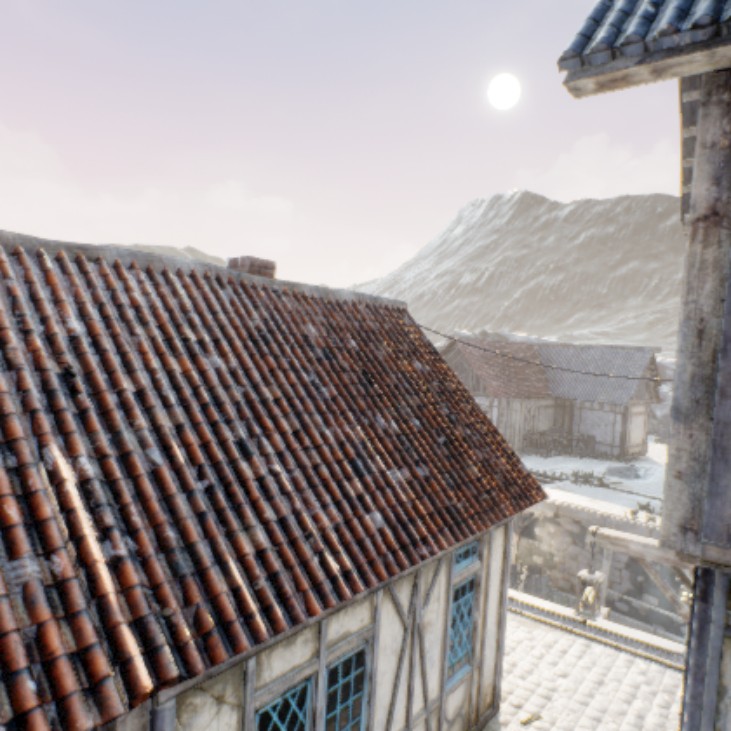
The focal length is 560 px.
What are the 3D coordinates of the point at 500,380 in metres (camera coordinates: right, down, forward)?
(7.20, 0.83, 29.11)

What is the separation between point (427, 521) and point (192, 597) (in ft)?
9.84

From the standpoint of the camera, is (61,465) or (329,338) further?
(329,338)

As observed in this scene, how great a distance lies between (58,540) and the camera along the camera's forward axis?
145 inches

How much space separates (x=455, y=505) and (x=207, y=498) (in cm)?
332

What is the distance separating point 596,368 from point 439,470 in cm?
2641

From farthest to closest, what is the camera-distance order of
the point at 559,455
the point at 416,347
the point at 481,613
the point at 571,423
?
the point at 571,423 → the point at 559,455 → the point at 416,347 → the point at 481,613

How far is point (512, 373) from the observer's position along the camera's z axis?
30.5 metres

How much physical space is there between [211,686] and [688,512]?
343cm

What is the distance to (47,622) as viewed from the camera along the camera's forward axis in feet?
10.9

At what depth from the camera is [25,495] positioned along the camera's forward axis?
12.6 ft

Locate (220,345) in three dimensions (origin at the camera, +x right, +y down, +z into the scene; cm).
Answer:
(-158, -21, 620)

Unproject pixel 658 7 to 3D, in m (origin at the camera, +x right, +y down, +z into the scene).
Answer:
(1.78, -2.15, 3.34)

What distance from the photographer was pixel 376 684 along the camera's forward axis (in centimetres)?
548

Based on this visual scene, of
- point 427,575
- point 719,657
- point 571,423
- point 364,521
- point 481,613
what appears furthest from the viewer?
point 571,423

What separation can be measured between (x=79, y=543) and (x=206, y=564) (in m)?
0.89

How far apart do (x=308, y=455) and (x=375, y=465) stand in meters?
0.96

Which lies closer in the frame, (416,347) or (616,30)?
(616,30)

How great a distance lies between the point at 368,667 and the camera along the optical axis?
5344mm

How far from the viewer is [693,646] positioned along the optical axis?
3855 millimetres

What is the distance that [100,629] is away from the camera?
352cm

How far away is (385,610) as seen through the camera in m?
5.51

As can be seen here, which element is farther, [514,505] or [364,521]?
[514,505]
